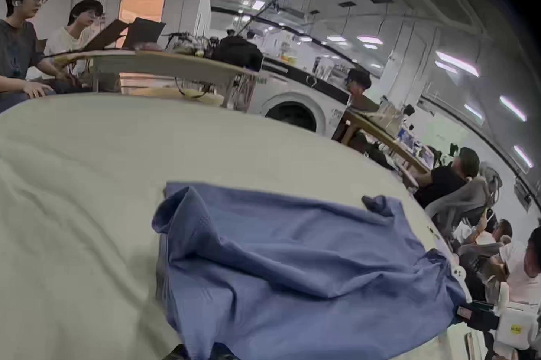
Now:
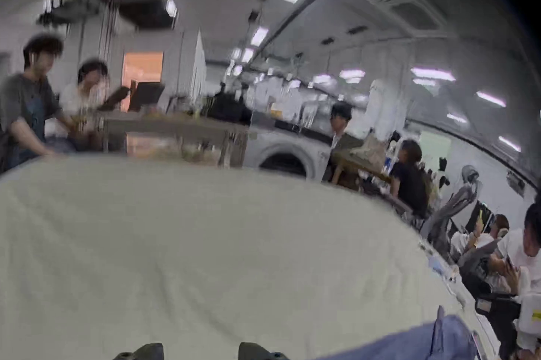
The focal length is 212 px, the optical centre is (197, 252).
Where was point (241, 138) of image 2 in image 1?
[247, 83]
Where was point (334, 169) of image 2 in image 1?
[346, 129]
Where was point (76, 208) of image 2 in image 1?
[56, 152]
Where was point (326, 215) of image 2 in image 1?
[342, 176]
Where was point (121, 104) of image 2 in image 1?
[115, 42]
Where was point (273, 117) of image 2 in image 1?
[286, 64]
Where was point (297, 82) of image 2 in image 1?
[308, 39]
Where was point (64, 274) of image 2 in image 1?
[34, 236]
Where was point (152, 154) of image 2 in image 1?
[148, 94]
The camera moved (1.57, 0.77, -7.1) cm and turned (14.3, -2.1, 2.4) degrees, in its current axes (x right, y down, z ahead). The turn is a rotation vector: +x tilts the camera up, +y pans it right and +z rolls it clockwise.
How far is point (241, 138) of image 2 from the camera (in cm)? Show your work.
Same point in image 1: (247, 83)
Lens distortion: too large to triangulate
Estimated depth ≈ 117.2 cm
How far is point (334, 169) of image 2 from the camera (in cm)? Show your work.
Same point in image 1: (346, 129)
Lens distortion: too large to triangulate
Estimated depth ≈ 125.5 cm
